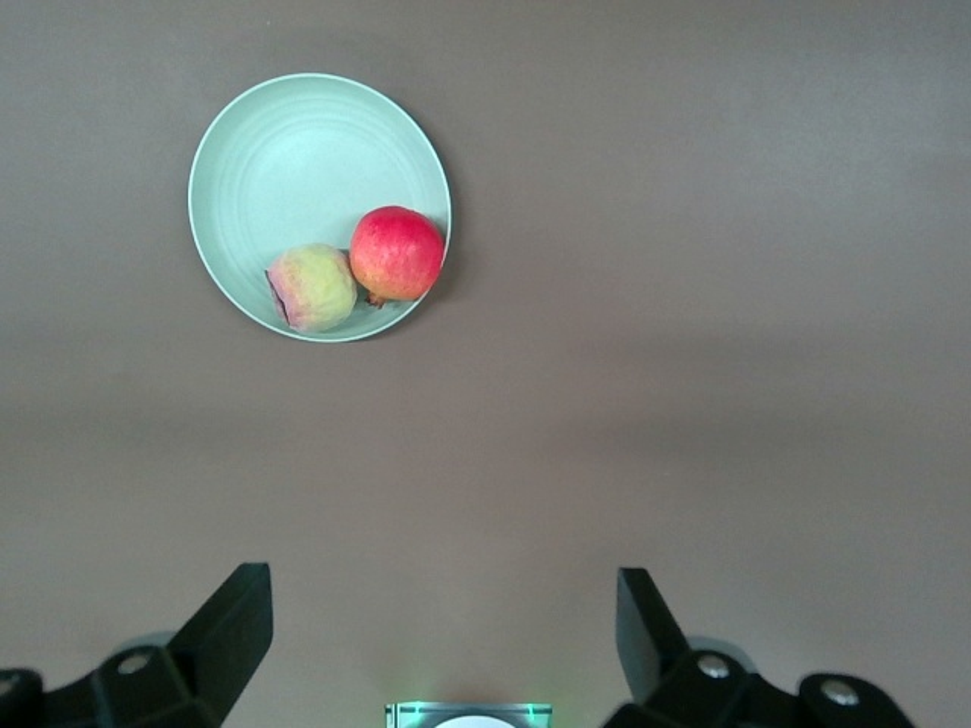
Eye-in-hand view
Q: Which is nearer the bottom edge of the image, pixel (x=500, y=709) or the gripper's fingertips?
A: Pixel (x=500, y=709) is nearer the bottom of the image than the gripper's fingertips.
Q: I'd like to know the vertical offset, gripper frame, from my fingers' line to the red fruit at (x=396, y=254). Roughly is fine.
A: Offset is 11 cm up.
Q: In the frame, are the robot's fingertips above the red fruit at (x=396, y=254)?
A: No.
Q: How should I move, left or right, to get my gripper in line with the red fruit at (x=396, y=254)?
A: Left, judging by the image.
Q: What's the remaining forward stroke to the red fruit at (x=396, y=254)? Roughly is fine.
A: Around 33 cm to go.
